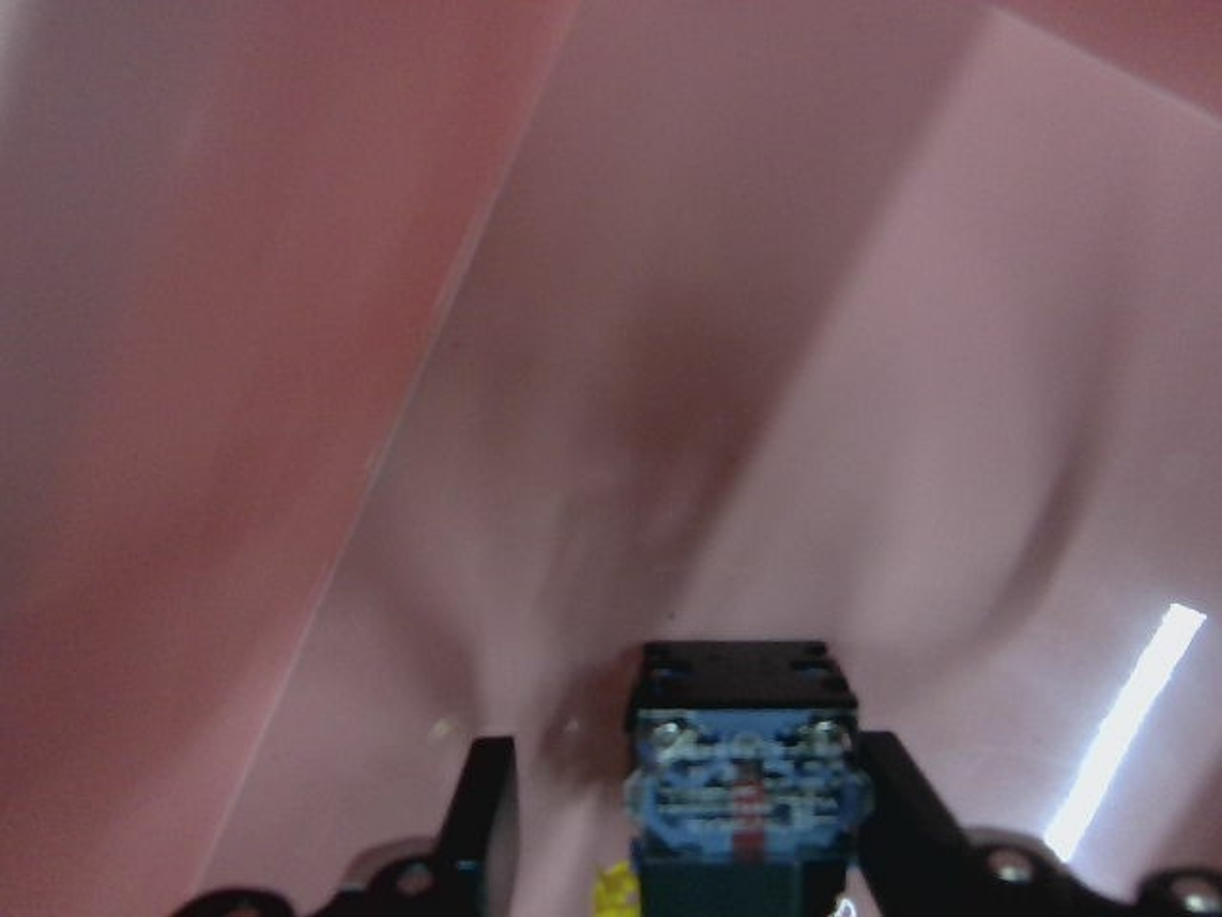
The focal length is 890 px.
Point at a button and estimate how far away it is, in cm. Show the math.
Location: (739, 784)
Opposite edges: (631, 778), (873, 778)
Size in the image = 873 - 631 = 242 px
Actual size ~ 3.5 cm
Depth = focal length * actual size / size in the image = 890 * 3.5 / 242 = 12.9 cm
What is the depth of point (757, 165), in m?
0.14
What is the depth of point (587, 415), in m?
0.15
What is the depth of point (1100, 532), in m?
0.15
